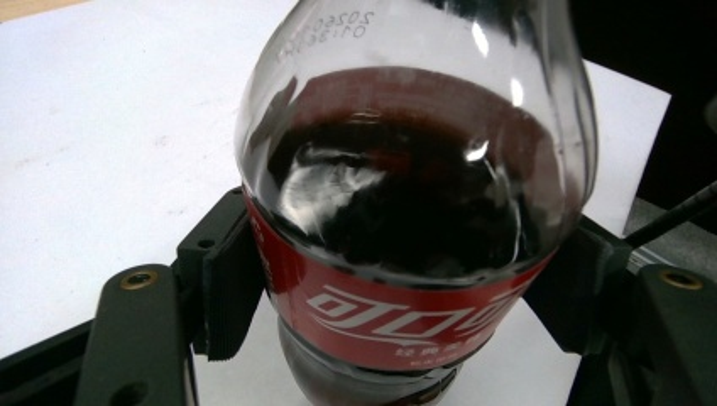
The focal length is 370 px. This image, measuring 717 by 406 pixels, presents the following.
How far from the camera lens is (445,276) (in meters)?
0.061

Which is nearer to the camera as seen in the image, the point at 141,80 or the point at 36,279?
the point at 36,279

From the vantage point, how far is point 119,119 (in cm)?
25.5

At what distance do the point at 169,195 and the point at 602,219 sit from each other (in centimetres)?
27.9

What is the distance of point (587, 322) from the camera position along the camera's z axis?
7.7 cm

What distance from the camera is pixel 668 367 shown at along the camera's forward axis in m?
0.053

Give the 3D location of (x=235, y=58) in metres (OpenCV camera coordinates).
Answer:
(-0.107, -0.128, 0.323)

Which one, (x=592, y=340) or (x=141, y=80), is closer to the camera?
(x=592, y=340)

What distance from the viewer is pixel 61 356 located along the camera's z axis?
0.063 meters

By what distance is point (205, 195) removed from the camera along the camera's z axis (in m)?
0.222

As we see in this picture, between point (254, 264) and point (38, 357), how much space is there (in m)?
0.041

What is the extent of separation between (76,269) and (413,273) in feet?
0.634

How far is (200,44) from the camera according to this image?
13.02 inches

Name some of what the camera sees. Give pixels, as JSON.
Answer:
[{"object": "red label band", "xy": [381, 315]}, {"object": "cola bottle", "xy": [406, 222]}]

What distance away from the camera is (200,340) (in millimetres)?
77

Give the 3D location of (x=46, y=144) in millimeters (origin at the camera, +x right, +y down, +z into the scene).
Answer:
(-198, -37, 232)

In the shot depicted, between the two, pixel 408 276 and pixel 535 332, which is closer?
pixel 408 276

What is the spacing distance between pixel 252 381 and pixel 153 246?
0.300ft
